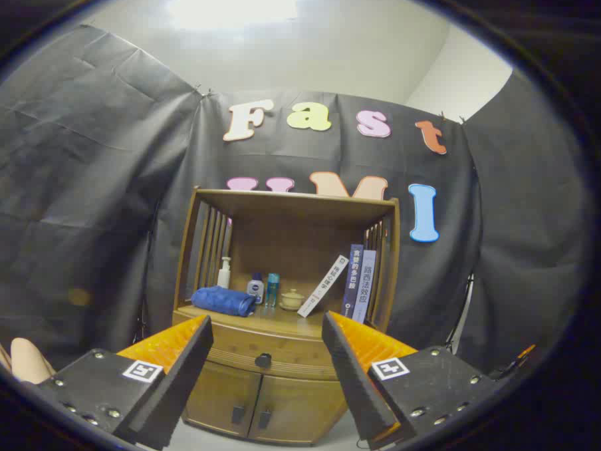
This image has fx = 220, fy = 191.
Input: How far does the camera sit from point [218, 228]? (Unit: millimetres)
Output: About 730 mm.
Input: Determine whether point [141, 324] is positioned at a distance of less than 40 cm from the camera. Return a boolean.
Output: false
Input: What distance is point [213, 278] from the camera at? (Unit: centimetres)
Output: Its depth is about 70.1 cm.
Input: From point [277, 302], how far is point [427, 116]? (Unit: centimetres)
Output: About 152.0 cm apart.
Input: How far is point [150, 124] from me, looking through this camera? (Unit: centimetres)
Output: It's roughly 74.8 cm from the lens.
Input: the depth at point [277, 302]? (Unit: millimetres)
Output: About 780 mm from the camera.
